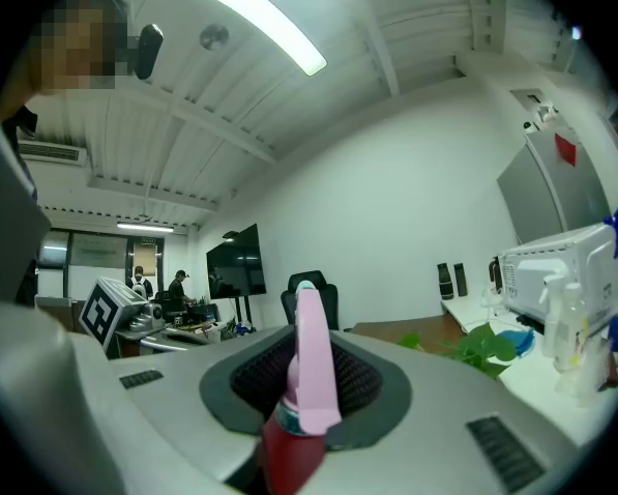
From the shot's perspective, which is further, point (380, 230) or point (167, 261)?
point (167, 261)

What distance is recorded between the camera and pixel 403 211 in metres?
1.08

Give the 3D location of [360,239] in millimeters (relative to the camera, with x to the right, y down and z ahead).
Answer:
(426, -65, 1252)

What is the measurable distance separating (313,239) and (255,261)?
1.939ft

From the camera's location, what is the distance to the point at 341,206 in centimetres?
137.0

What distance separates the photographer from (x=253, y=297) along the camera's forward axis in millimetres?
1976

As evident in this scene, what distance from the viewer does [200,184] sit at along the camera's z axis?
219.5cm

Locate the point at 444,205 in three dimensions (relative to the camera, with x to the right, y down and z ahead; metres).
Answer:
(0.967, -0.305, 0.898)

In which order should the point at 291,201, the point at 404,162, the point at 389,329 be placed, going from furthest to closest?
the point at 291,201 > the point at 404,162 > the point at 389,329

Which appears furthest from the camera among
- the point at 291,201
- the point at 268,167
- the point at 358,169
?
the point at 268,167

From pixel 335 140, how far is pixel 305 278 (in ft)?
4.65

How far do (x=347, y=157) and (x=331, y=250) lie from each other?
35.14 inches

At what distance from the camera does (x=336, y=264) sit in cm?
135.3

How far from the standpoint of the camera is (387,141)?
1.15m

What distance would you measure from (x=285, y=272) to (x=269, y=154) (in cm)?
148.7

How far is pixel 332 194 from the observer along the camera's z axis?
1.42 metres

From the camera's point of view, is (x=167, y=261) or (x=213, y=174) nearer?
(x=213, y=174)

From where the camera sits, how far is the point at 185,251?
3.38 meters

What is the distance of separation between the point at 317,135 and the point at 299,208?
90.0 centimetres

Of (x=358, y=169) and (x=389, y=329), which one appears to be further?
(x=358, y=169)

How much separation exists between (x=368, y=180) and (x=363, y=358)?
55.68 inches

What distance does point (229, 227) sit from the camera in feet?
8.05

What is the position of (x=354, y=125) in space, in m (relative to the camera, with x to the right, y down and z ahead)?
(0.462, -1.234, 1.330)
